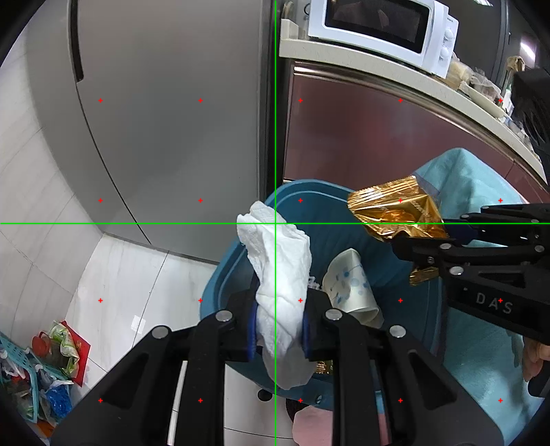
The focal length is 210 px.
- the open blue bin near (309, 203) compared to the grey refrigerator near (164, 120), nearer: the open blue bin
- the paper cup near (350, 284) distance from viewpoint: 9 inches
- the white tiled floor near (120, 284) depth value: 30 inches
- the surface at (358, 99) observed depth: 14 inches
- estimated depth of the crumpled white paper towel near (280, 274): 4 inches
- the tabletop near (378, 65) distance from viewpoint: 11 inches
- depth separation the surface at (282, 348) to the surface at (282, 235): 1 inch
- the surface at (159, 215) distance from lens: 24 inches
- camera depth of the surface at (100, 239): 35 inches
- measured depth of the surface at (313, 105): 15 inches
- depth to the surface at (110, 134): 15 inches
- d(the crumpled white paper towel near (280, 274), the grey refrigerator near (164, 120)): 17 inches
